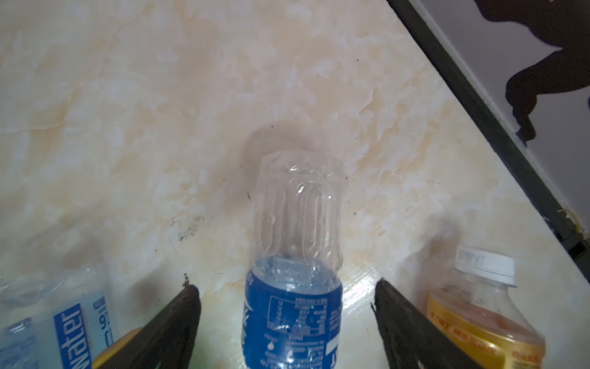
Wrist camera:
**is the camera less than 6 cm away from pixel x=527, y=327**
No

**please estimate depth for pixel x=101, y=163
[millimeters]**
181 mm

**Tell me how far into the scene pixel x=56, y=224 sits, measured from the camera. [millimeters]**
175 mm

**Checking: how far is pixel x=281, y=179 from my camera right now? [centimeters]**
18.1 cm

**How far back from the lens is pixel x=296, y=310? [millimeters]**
113 mm

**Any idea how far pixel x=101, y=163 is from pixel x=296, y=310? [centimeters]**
19.6 cm

